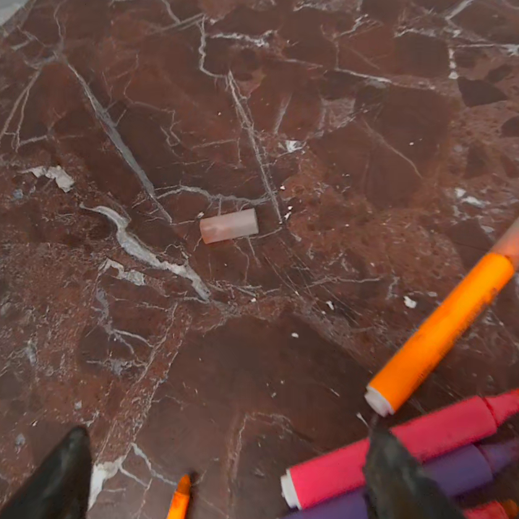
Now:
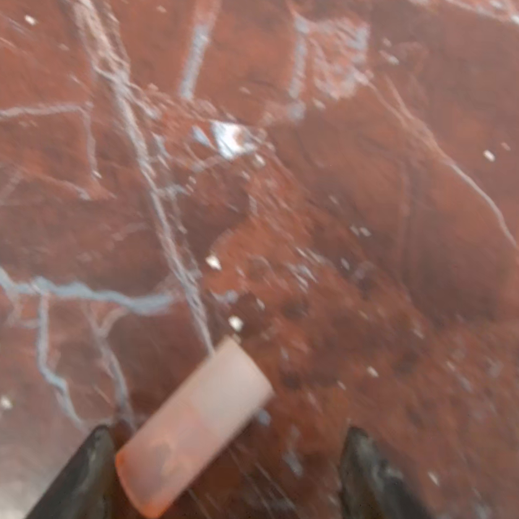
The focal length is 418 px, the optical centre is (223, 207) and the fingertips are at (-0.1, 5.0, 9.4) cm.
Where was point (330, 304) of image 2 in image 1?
[330, 201]
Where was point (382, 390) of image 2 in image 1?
[351, 231]
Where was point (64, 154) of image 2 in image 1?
[229, 155]
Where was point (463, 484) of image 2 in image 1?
[387, 267]
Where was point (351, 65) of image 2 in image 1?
[346, 115]
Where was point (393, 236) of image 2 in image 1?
[360, 176]
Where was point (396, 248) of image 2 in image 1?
[361, 180]
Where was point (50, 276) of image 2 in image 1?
[222, 193]
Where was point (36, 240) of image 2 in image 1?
[218, 182]
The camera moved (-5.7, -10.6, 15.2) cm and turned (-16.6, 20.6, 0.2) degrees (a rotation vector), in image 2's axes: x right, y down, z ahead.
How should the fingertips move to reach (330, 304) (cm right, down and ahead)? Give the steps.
Match in image 1: (330, 201)
Lens distortion: small
Corrected for the turn = (330, 201) rotated by (16.6, -20.6, -0.2) degrees = (177, 76)
Disparity in y = 76 - 304 = -228 px
Pixels from centre = 76 - 207 = -131 px
Depth = (focal length * move down - pixels from centre * move ahead) / disparity = (418 * (-10.6) - (-131) * 15.2) / (-228) = (-4430.8 - (-1991.2)) / (-228) = -2439.6 / (-228) = 10.7 cm
Right of the camera ≈ 2.7 cm
Down from the camera ≈ 2.3 cm
From the fingertips = (right, down, depth) - fingertips = (2.7, 2.3, 10.7) - (-0.1, 5.0, 9.4) = (2.8, -2.7, 1.3) cm
Is that point where the fingertips would close? no
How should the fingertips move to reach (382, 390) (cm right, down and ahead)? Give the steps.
Match in image 1: (351, 231)
Lens distortion: small
Corrected for the turn = (351, 231) rotated by (16.6, -20.6, -0.2) degrees = (197, 108)
Disparity in y = 108 - 390 = -282 px
Pixels from centre = 108 - 207 = -99 px
Depth = (focal length * move down - pixels from centre * move ahead) / disparity = (418 * (-10.6) - (-99) * 15.2) / (-282) = (-4430.8 - (-1504.8)) / (-282) = -2926 / (-282) = 10.4 cm
Right of the camera ≈ 4.0 cm
Down from the camera ≈ 4.2 cm
From the fingertips = (right, down, depth) - fingertips = (4.0, 4.2, 10.4) - (-0.1, 5.0, 9.4) = (4.1, -0.8, 1.0) cm
Is that point where the fingertips would close? maybe
